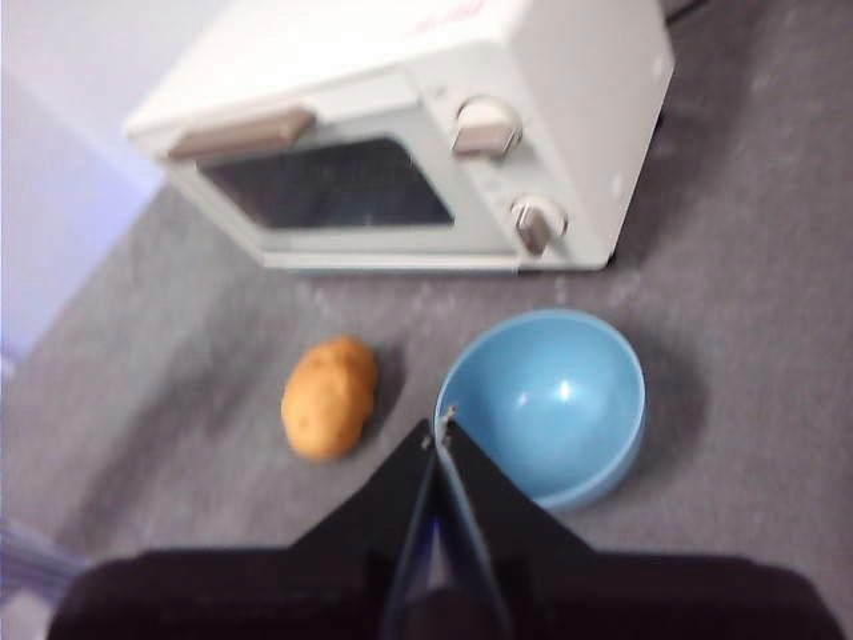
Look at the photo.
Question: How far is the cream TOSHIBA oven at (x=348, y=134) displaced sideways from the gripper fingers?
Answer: I'd say 2.2 inches to the left.

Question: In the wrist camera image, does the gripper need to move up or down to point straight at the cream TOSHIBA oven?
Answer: Looks like up.

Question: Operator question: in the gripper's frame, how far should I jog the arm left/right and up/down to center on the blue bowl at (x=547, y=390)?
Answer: It's 2.8 inches to the right and 4.4 inches down in the gripper's frame.

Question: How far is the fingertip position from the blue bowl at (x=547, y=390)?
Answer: Roughly 10.4 inches.

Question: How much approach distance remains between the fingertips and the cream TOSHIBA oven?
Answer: 11.1 inches or so.

